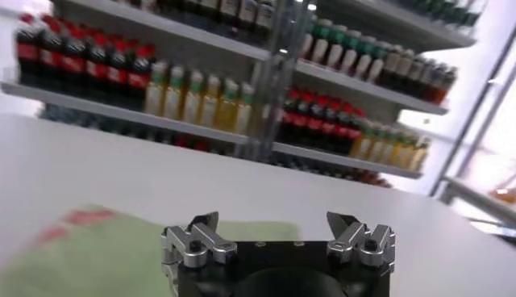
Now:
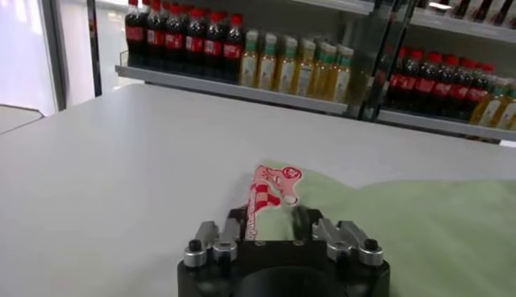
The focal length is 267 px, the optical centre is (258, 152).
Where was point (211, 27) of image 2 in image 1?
[116, 55]
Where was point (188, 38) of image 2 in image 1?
[89, 63]
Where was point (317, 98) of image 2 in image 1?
[220, 129]
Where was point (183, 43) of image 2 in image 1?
[84, 67]
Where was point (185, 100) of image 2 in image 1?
[56, 133]
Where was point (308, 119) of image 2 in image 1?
[182, 155]
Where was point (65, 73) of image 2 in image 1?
out of view
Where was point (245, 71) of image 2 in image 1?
[150, 100]
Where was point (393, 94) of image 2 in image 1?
[289, 130]
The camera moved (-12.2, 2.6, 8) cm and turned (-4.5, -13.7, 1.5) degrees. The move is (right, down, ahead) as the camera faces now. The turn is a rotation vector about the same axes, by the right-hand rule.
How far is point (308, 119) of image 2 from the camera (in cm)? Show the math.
Match in image 1: (182, 155)
Lens distortion: small
Corrected for the turn = (182, 155) rotated by (4.5, 13.7, -1.5) degrees = (248, 135)
Parallax in x = 248 - 308 = -60 px
Pixels from centre = 248 - 258 = -10 px
Depth = (focal length * move right - pixels from centre * move ahead) / parallax = (267 * (-12.2) - (-10) * 8) / (-60) = (-3257.4 - (-80)) / (-60) = -3177.4 / (-60) = 53.0 cm
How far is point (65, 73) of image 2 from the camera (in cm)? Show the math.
Match in image 1: out of view, so can't triangulate
Depth ~ 164.9 cm
